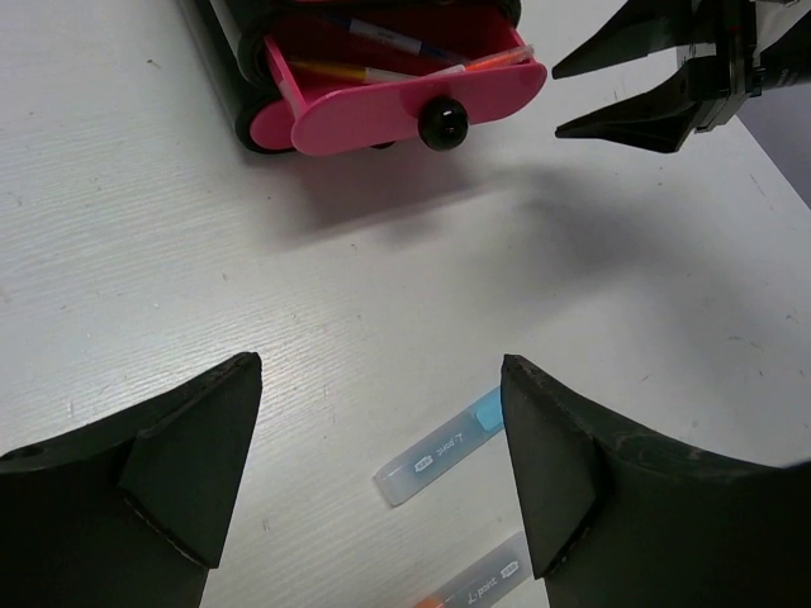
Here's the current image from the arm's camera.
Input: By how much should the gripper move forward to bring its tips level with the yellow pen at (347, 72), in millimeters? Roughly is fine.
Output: around 224mm
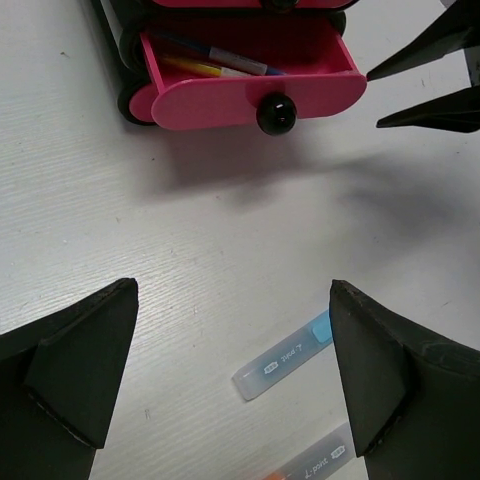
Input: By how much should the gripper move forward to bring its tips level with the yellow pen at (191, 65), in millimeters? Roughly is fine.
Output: around 218mm
